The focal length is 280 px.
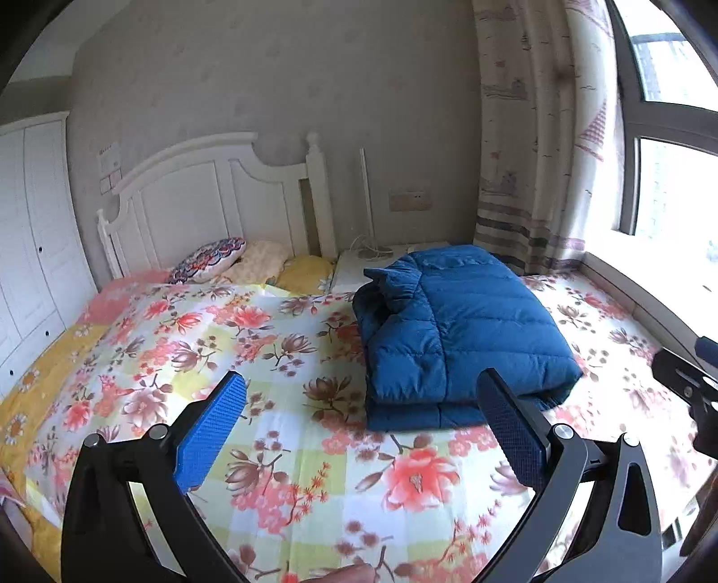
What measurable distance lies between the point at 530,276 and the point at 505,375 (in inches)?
17.69

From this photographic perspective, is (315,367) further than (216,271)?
No

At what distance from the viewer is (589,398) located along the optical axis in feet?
0.845

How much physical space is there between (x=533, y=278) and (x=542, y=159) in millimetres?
372

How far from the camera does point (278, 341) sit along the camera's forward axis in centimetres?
46.8

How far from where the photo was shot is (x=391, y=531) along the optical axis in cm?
18.1

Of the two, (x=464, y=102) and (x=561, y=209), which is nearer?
(x=561, y=209)

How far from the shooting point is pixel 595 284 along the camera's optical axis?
49.6cm

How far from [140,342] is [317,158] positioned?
95.9cm

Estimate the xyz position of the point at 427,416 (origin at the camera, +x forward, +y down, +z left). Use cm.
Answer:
(27.0, 12.8, -7.2)

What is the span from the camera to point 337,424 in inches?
11.93

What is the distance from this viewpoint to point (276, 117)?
3.286 feet

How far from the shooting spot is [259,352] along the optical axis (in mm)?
442

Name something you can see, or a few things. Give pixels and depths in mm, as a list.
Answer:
- floral bedspread [251,358]: 429 mm
- blue padded jacket [453,331]: 277 mm

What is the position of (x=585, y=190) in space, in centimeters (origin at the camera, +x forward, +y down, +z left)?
(43.7, -23.8, -50.6)

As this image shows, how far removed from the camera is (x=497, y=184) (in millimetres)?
852

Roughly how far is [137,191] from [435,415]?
1.714 meters
